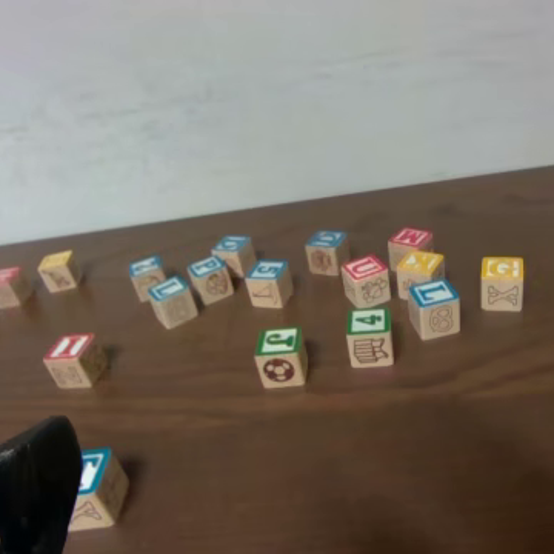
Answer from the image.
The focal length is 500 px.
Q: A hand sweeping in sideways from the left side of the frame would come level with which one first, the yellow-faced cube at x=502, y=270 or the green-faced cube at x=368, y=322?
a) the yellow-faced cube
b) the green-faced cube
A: b)
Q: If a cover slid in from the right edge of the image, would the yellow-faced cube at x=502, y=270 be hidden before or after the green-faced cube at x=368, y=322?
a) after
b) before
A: b)
